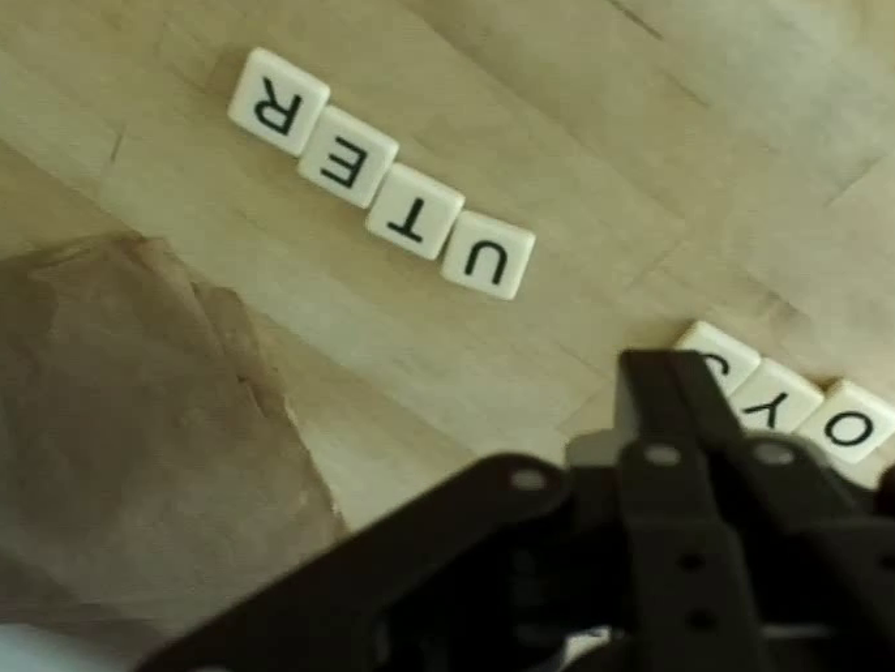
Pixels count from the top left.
What's the distance to the tile at x=282, y=95 from the camera position? Tell me briefly.
Answer: From where the picture was taken, the tile at x=282, y=95 is about 8.3 inches away.
Is the tile at x=282, y=95's width under 0.3 inches?
Answer: No
